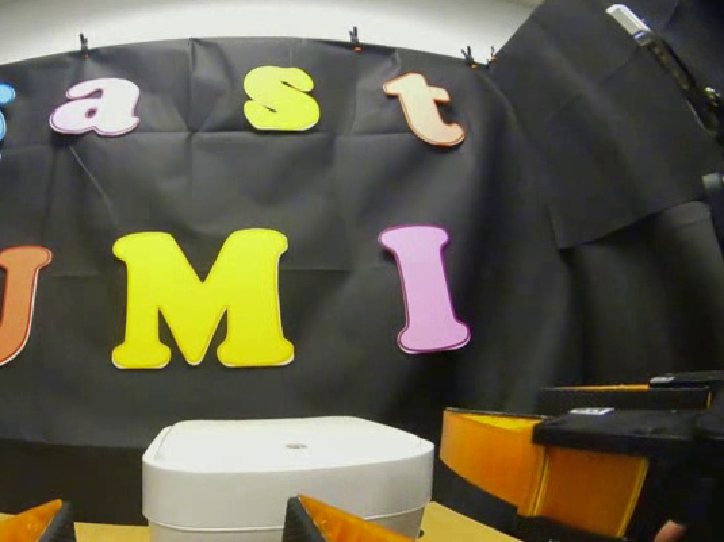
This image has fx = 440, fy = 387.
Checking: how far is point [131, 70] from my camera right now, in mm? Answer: 894 millimeters
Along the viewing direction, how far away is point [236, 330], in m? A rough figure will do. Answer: 0.76 meters
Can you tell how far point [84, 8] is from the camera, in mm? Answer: 976 millimeters
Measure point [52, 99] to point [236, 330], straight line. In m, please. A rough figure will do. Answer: 0.80 meters
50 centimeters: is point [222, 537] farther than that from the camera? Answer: no
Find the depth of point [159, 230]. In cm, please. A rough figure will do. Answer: 77 centimeters
